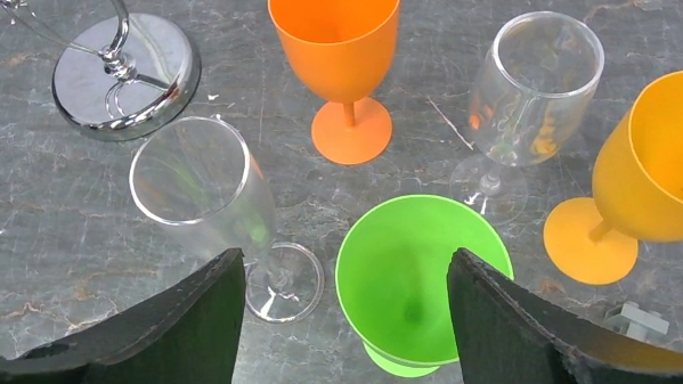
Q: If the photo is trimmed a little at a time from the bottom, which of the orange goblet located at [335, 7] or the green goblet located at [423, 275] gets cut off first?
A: the green goblet
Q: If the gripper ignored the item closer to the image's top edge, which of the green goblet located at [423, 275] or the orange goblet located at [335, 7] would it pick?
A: the green goblet
